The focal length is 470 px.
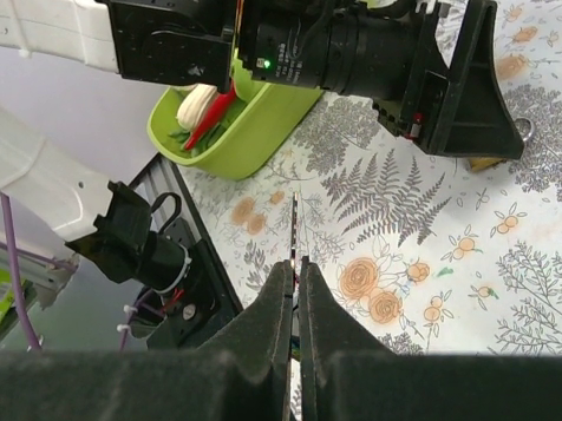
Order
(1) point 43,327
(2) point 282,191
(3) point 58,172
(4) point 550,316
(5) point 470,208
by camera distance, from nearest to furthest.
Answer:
(4) point 550,316 → (5) point 470,208 → (3) point 58,172 → (2) point 282,191 → (1) point 43,327

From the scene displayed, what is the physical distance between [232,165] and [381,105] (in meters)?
0.26

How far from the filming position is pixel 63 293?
0.82 metres

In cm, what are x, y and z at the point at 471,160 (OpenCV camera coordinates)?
(16.1, -4.2, 38.3)

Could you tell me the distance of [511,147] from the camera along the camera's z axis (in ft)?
1.08

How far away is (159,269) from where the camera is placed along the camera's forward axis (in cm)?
54.7

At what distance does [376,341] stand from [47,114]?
77.2cm

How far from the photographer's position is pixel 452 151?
0.32m

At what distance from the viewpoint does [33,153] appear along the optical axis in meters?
0.43

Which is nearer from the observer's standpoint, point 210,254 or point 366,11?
point 366,11

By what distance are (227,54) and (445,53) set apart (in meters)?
0.29

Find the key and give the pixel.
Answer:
(294, 235)

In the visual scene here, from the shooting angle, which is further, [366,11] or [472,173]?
[472,173]

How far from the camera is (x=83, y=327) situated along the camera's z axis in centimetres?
70.2

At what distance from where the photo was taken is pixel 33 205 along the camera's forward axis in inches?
17.91

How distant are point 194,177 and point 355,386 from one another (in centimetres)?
69.5

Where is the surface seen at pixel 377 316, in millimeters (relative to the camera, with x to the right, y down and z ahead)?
(79, 86, 374)

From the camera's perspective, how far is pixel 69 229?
1.557ft
